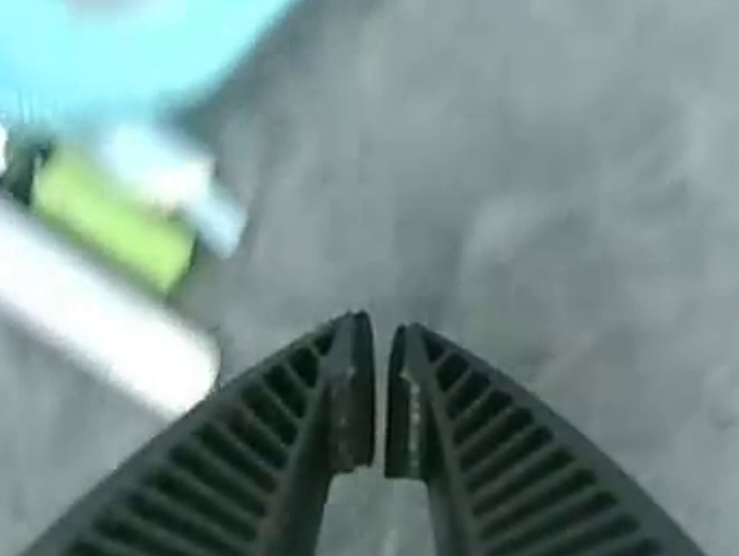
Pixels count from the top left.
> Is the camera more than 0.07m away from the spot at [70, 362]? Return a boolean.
true
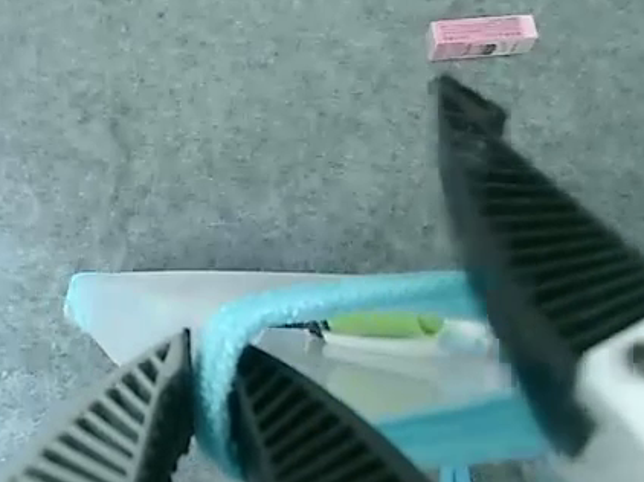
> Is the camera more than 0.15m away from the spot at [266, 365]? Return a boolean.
false
